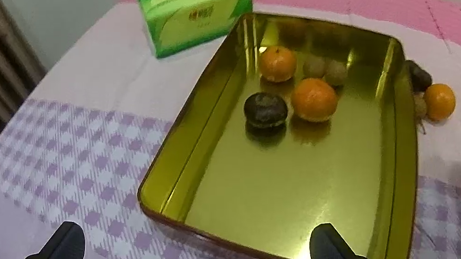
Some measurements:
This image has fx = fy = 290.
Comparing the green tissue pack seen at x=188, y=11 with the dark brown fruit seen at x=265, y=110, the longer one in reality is the green tissue pack.
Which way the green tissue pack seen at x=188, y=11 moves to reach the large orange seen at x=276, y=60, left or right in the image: right.
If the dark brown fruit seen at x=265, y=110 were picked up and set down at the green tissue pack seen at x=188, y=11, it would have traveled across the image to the left.
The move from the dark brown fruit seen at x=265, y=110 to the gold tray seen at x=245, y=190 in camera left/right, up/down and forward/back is 20 mm to the left, 64 mm down and 14 mm back.
